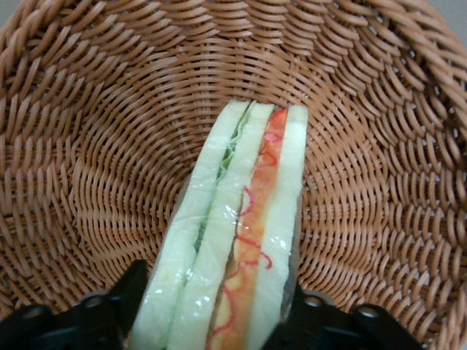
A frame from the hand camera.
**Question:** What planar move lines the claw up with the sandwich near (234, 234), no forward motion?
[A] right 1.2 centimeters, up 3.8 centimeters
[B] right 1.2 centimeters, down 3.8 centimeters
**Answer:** A

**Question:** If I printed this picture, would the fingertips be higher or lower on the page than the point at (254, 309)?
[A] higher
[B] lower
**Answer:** A

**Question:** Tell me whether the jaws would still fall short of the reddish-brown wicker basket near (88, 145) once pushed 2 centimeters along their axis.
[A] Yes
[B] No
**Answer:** A

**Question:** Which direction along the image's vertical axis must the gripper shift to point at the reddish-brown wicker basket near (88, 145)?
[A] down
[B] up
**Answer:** B

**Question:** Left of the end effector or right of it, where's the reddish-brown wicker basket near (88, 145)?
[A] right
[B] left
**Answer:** B

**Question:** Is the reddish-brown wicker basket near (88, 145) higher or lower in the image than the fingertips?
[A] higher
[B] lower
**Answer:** A

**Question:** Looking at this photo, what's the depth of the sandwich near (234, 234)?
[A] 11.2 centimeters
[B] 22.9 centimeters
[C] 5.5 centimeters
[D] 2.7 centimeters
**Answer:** A

